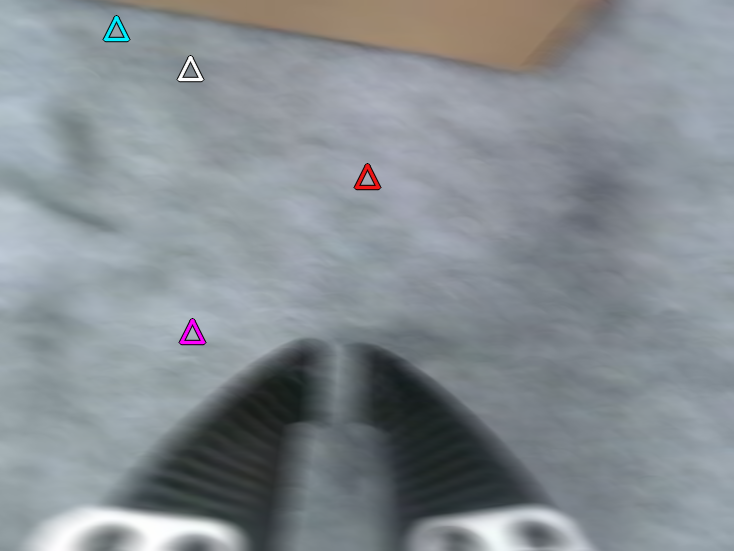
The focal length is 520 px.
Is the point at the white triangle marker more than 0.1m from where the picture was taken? Yes.
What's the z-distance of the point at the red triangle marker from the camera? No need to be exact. 0.18m.
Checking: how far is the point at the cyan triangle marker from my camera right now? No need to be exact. 0.18m.
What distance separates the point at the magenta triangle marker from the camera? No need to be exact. 0.17m.
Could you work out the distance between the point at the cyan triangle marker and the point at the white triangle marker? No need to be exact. 0.03m.
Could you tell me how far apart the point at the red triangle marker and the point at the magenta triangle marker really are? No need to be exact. 0.08m.
